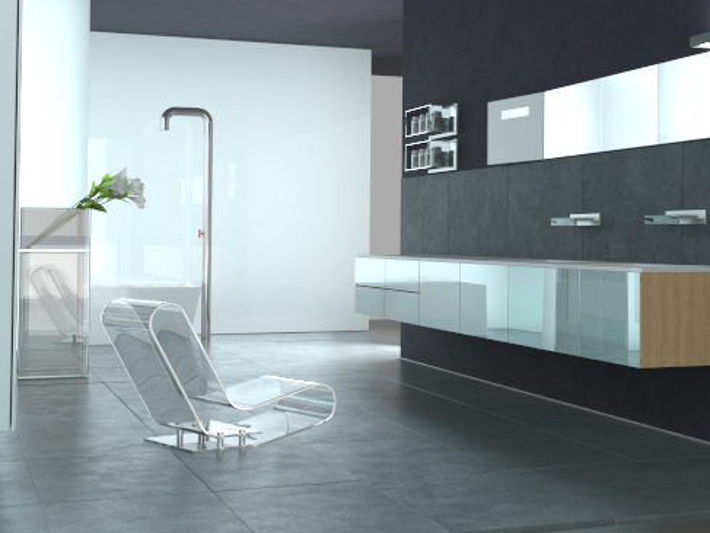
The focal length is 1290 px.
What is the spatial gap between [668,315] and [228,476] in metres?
2.54

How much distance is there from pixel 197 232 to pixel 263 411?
7.56 m

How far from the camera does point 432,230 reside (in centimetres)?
1249

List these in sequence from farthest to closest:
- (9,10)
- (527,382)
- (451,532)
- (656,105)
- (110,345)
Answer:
(110,345) > (527,382) > (656,105) > (9,10) > (451,532)

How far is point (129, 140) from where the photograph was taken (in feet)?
54.0

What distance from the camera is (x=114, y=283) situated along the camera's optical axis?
50.5 ft

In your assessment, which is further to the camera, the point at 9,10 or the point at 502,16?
the point at 502,16

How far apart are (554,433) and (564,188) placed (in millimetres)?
2191

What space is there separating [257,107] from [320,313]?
2820mm

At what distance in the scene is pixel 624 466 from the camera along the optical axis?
701 centimetres

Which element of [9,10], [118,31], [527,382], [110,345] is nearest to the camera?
[9,10]

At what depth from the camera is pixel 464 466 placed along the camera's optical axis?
23.2 ft

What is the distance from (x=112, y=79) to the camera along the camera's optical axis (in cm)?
1640

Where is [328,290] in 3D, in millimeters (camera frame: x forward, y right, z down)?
(17228, -333, 312)

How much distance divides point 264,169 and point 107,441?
30.0 ft

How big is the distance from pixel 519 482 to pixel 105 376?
240 inches

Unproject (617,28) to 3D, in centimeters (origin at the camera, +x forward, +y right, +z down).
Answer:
(885, 183, -167)

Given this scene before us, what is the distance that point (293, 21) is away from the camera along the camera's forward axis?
50.0 ft

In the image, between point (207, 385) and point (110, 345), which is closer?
point (207, 385)

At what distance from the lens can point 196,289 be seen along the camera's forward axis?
1555 cm

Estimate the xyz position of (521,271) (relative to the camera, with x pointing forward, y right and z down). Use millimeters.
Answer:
(8647, 1116, 36)

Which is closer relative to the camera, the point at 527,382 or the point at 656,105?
the point at 656,105

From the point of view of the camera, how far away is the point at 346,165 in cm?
1726
